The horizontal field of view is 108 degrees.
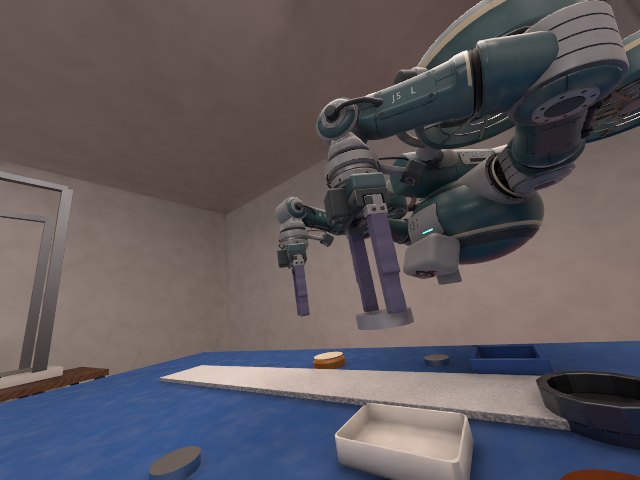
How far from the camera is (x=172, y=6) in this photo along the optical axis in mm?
2424

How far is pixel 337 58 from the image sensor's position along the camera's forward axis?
3.189 metres

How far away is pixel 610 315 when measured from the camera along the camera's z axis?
8.599ft

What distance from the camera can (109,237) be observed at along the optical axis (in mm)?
4929

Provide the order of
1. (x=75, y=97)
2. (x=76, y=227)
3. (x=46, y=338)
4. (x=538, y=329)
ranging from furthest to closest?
(x=76, y=227)
(x=75, y=97)
(x=538, y=329)
(x=46, y=338)

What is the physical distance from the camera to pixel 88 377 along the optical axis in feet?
6.663

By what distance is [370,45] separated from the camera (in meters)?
3.088

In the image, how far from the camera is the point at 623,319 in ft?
8.413

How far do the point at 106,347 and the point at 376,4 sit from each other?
6.861 meters

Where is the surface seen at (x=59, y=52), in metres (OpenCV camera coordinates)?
(-2.949, -2.123, 2.663)

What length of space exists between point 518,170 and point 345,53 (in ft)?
11.928

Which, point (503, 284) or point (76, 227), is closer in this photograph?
point (503, 284)

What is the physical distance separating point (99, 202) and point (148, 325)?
2.798 meters

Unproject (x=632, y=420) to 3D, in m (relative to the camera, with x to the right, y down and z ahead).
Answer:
(0.317, 0.183, 0.239)

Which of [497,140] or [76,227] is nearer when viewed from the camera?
[497,140]

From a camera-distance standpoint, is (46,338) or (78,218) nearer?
(46,338)

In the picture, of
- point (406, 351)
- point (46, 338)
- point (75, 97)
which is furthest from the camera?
point (75, 97)

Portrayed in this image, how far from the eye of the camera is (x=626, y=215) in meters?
2.649

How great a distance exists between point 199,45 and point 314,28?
1.384 m

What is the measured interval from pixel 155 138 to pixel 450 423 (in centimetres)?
520.9

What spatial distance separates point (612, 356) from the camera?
478 millimetres

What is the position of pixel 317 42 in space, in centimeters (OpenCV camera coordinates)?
(-3.1, -248.4, 295.8)

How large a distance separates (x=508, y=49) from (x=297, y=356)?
1018 mm
